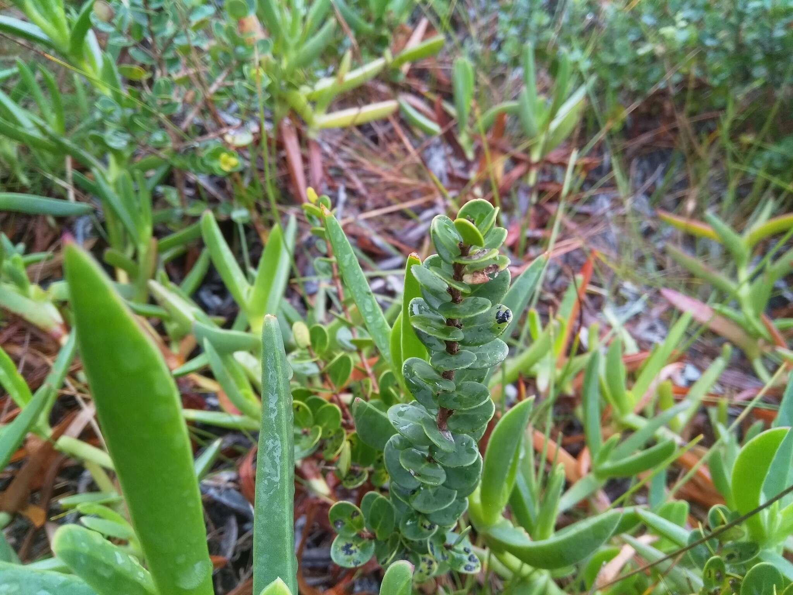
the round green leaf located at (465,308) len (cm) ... 1.7
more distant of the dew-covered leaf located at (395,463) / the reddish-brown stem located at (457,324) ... dew-covered leaf
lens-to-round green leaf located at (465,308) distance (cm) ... 18.8
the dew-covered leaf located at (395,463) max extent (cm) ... 2.0
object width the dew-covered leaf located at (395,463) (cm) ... 1.2
